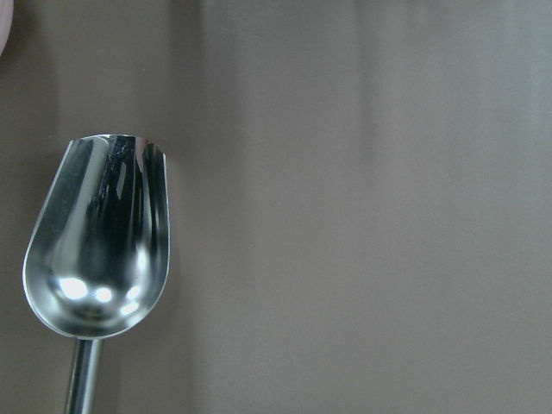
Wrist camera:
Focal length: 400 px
### Depth of the spot at pixel column 145, row 177 from the viewer? A rough figure will do.
The spot at pixel column 145, row 177 sits about 30 centimeters away.

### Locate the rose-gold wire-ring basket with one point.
I don't see the rose-gold wire-ring basket anywhere in the frame.

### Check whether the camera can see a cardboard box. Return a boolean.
False

